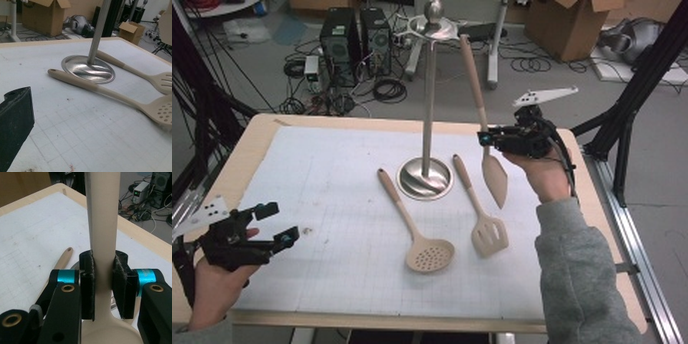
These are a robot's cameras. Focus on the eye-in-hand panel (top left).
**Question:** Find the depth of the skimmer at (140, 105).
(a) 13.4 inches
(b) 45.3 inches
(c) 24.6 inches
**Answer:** (a)

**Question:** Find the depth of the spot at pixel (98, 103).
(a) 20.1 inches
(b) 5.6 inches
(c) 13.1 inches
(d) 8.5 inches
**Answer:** (c)

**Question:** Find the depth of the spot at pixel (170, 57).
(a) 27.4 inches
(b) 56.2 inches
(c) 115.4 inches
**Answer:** (c)

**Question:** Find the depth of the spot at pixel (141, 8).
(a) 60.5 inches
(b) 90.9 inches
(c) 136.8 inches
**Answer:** (c)

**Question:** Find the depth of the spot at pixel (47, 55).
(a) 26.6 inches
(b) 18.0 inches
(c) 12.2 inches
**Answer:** (b)

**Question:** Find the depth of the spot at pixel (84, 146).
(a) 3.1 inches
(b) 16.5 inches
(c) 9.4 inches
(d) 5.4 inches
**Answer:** (c)

